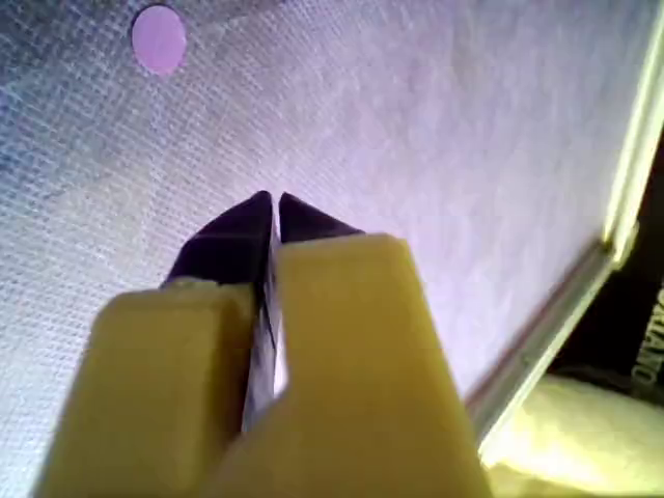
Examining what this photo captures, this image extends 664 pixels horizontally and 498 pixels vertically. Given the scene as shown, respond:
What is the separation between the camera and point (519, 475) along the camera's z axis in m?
0.554

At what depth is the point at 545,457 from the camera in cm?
53.4

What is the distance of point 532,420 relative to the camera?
0.537 m
